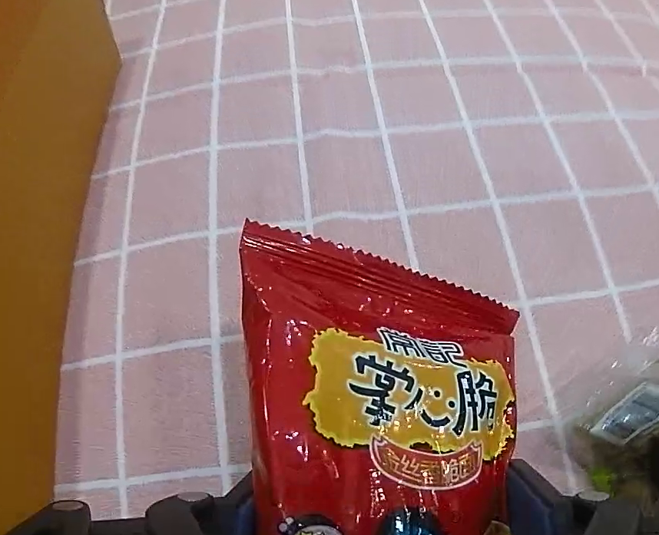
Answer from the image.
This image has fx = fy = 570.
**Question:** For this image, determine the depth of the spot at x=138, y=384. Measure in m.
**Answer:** That's 0.197 m.

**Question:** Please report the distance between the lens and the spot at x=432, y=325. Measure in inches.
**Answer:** Close to 5.6 in.

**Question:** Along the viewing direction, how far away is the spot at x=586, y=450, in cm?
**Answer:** Approximately 16.3 cm.

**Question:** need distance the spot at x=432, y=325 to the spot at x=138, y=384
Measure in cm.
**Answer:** Roughly 11.3 cm.

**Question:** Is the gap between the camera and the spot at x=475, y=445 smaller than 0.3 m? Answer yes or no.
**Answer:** Yes.

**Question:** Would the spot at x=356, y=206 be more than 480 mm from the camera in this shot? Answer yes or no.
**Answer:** No.

